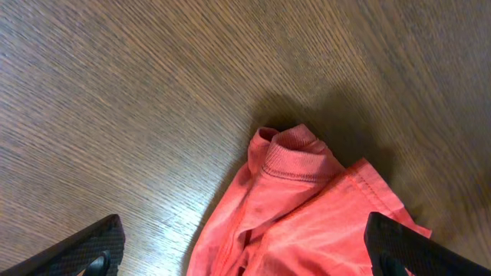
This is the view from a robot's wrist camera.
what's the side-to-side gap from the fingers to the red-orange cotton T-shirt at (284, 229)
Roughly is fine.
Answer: 3 centimetres right
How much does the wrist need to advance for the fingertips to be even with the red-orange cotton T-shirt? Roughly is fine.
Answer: 7 centimetres
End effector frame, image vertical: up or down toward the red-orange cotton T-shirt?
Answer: down
